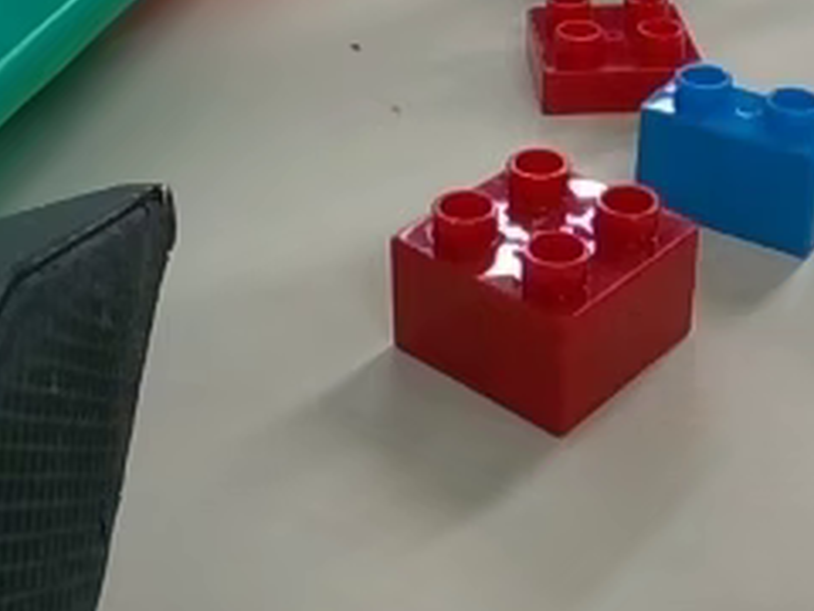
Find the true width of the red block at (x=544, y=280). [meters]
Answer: 0.041 m
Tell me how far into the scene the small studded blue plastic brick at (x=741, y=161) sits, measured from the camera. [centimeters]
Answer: 22.5 cm
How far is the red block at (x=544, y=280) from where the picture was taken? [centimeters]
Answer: 18.1 cm
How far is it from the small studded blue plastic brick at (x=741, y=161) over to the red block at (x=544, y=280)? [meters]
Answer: 0.058 m
